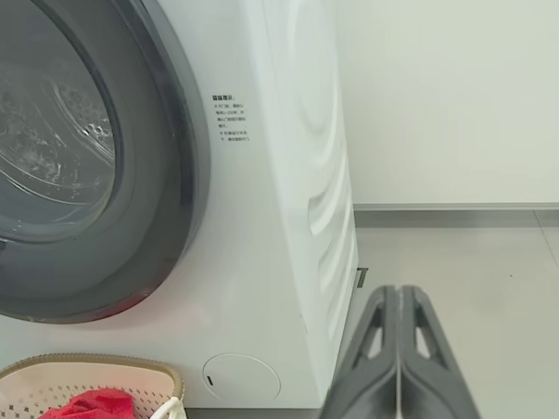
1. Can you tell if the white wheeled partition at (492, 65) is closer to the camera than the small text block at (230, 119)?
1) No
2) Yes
1) No
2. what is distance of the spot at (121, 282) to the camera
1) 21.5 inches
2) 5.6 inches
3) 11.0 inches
1) 21.5 inches
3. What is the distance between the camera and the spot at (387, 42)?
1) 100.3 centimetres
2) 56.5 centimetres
1) 100.3 centimetres
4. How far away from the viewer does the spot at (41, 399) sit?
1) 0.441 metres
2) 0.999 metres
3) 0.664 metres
3) 0.664 metres
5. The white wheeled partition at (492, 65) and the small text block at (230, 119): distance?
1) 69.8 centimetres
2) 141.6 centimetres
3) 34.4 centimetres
1) 69.8 centimetres
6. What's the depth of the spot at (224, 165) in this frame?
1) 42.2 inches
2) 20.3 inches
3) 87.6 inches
2) 20.3 inches
